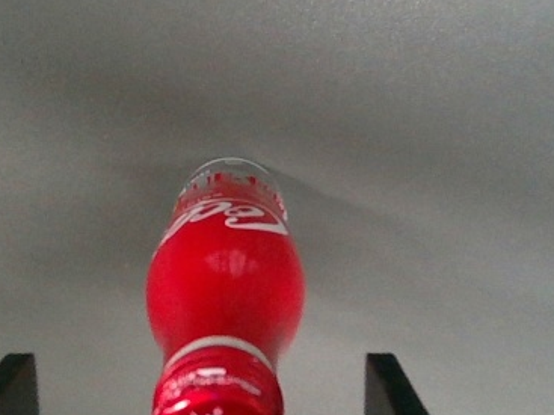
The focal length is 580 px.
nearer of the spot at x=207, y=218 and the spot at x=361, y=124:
The spot at x=207, y=218.
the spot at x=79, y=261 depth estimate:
29 cm.
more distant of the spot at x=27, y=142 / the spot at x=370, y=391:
The spot at x=27, y=142.
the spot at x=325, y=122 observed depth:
28 cm.
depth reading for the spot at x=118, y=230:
29 cm.
